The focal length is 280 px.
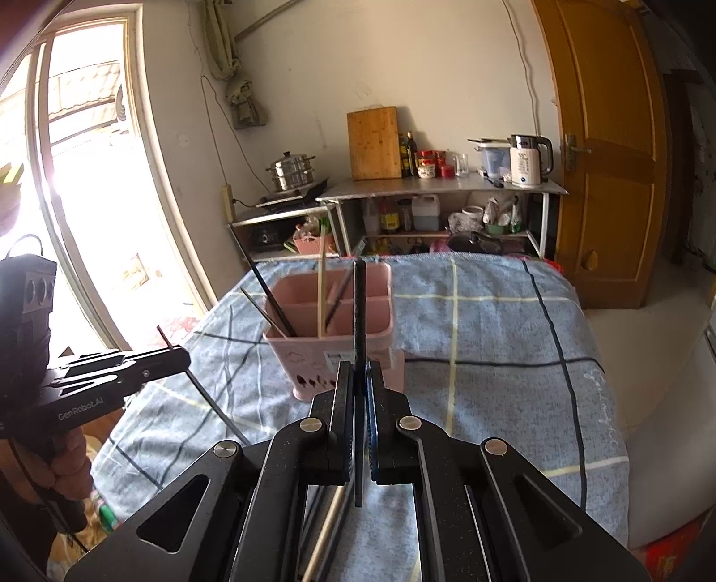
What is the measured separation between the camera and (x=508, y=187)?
987mm

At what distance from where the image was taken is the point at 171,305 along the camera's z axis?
7.643 ft

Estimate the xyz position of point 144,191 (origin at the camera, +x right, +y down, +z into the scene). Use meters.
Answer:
(-1.216, -0.628, 1.144)

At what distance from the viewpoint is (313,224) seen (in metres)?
1.446

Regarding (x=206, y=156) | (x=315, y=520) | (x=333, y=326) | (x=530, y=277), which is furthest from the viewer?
(x=206, y=156)

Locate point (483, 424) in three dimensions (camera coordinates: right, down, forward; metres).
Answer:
(0.142, 0.138, 0.261)

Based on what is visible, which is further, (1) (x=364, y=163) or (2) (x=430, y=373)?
(1) (x=364, y=163)

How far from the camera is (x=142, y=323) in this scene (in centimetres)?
222.0

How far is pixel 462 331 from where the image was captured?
393mm

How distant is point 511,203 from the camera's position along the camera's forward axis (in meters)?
1.284

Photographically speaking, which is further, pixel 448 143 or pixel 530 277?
pixel 448 143

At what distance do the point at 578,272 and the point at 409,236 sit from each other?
103.0 cm

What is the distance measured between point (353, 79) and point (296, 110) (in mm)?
425

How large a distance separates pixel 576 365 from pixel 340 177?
1675 mm

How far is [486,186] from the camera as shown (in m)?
1.056

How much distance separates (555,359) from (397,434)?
348 mm

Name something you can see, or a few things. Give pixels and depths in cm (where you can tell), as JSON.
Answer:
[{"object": "pink divided utensil holder", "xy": [331, 345], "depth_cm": 28.4}, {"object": "window", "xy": [90, 179]}, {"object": "black chopstick", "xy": [359, 314], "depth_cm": 12.8}]

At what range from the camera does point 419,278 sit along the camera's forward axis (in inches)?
21.26
